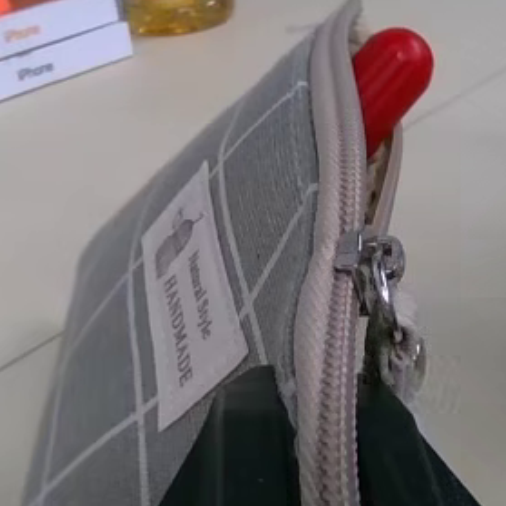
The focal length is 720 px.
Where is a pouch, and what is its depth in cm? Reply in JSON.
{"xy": [194, 309], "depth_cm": 13.2}
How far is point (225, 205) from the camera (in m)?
0.140
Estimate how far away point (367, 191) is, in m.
0.108
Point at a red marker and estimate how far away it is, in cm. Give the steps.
Location: (390, 75)
Opposite edges: (352, 63), (410, 107)
Apparent size = sqrt((410 - 352)^2 + (107 - 63)^2) = 73 px
Physical size: about 1.3 cm
Depth = focal length * physical size / apparent size = 720 * 1.3 / 73 = 12.8 cm
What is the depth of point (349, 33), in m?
0.136
